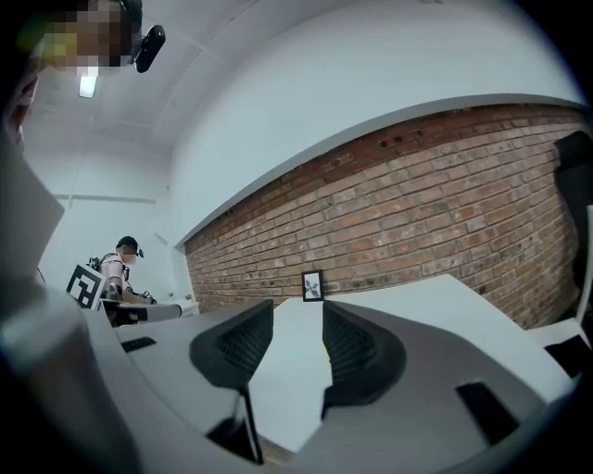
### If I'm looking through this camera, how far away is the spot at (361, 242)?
About 58.4 cm

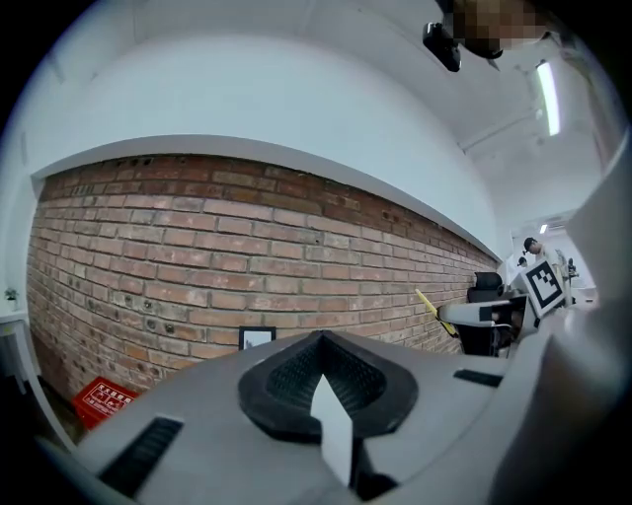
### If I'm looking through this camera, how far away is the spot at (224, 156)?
About 43.5 cm

